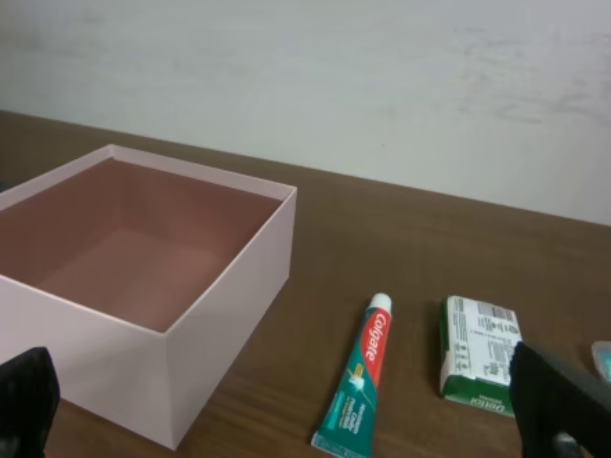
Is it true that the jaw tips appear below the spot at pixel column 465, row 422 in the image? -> no
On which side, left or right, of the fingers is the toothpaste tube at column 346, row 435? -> right
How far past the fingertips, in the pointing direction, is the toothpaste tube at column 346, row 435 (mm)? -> 113 millimetres
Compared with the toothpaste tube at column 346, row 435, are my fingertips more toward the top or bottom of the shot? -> top
